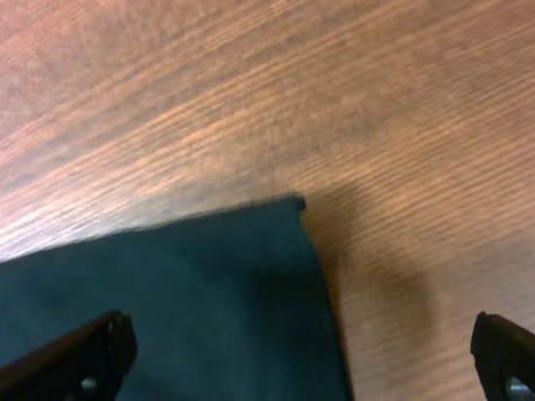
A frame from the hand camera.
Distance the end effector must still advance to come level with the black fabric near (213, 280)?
Approximately 0.035 meters.
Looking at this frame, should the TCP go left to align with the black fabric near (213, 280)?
Yes.
